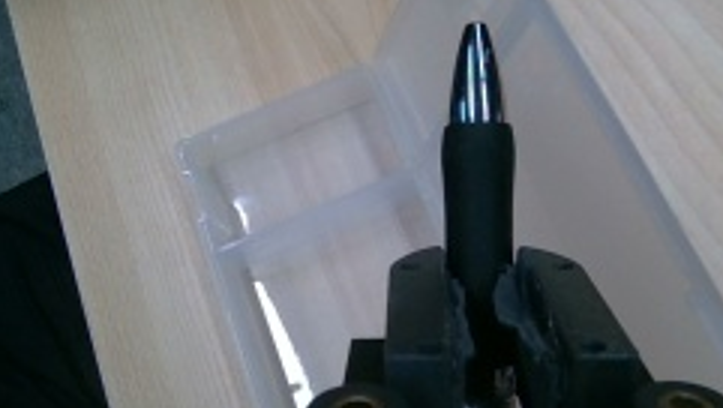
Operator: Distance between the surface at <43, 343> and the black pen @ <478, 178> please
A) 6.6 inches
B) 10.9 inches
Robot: B
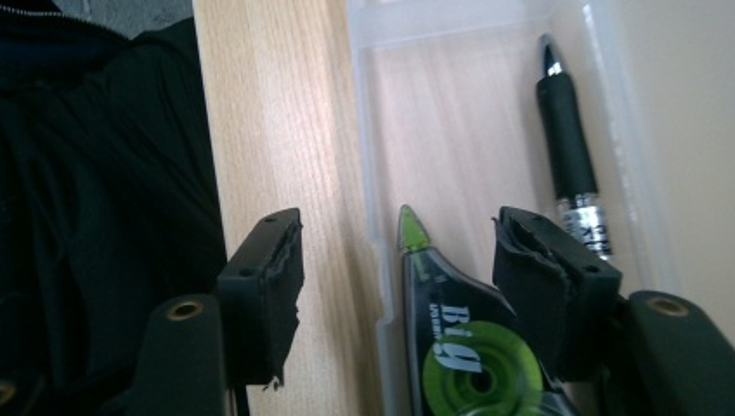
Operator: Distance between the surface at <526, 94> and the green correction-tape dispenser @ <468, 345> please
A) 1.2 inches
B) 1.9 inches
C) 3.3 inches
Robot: C
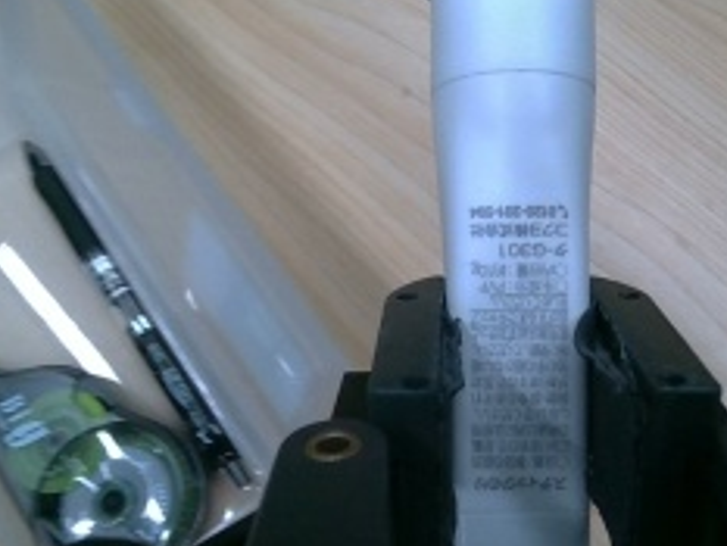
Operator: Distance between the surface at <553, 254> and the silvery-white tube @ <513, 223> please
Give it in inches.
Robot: 0.3 inches.
